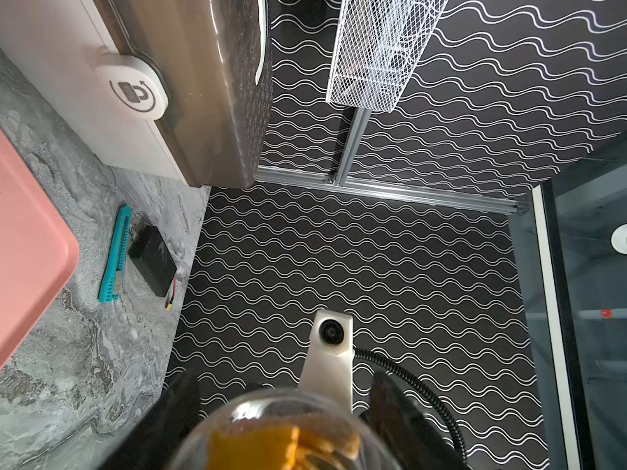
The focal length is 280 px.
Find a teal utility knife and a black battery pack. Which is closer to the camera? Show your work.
Teal utility knife: at (114, 271), depth ~ 42.7 cm
Black battery pack: at (149, 253), depth ~ 49.5 cm
Comparison: 42.7 < 49.5
Closer to the camera: teal utility knife
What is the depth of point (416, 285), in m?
0.797
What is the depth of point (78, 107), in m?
0.283
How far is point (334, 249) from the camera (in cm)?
83.9
